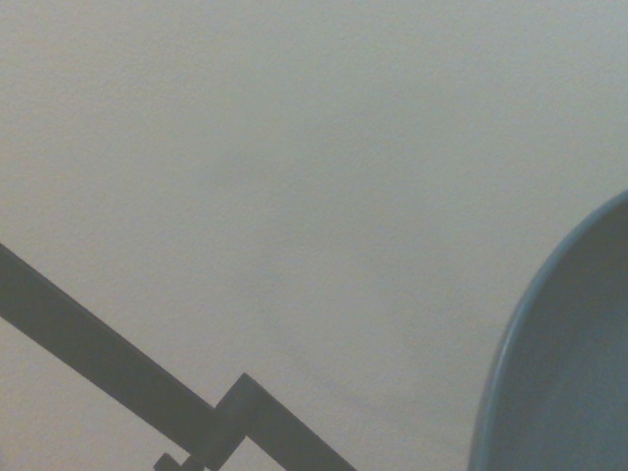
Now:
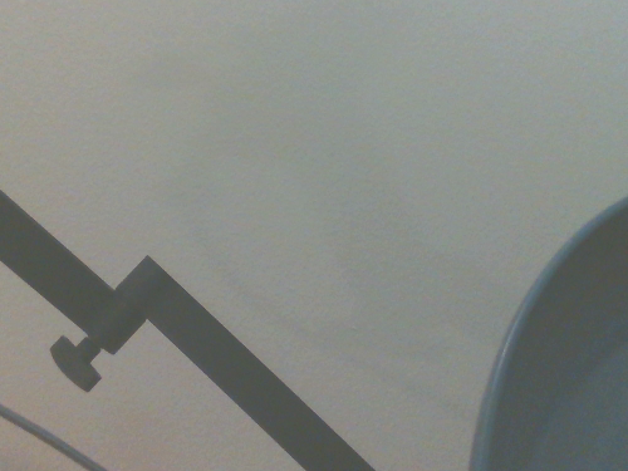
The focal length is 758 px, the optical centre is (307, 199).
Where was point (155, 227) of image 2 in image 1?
[227, 319]
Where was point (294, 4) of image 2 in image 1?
[356, 94]
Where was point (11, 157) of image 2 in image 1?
[89, 261]
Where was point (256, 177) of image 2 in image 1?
[322, 264]
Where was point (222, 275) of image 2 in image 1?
[292, 359]
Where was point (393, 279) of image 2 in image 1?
[451, 352]
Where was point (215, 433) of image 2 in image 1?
out of view
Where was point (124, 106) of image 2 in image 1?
[196, 203]
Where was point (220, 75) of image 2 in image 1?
[287, 168]
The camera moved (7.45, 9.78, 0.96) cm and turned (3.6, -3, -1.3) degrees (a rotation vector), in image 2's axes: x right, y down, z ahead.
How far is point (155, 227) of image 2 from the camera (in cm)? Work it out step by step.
In image 1: (227, 319)
Lens distortion: small
Without the rotation = (227, 319) rotated by (-3.6, 3, 1.3) degrees = (263, 366)
Parallax in y = 366 - 227 = 139 px
Pixels from centre = 366 - 199 = 167 px
Depth = (focal length * move down - pixels from centre * move ahead) / parallax = (758 * 9.78 - 167 * 0.96) / 139 = (7413.24 - 160.32) / 139 = 7252.92 / 139 = 52.2 cm
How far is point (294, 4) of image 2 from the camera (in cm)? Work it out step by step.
In image 1: (356, 94)
Lens distortion: small
Without the rotation = (356, 94) rotated by (-3.6, 3, 1.3) degrees = (397, 143)
Parallax in y = 143 - 4 = 139 px
Pixels from centre = 143 - 199 = -56 px
Depth = (focal length * move down - pixels from centre * move ahead) / parallax = (758 * 9.78 - (-56) * 0.96) / 139 = (7413.24 - (-53.76)) / 139 = 7467 / 139 = 53.7 cm
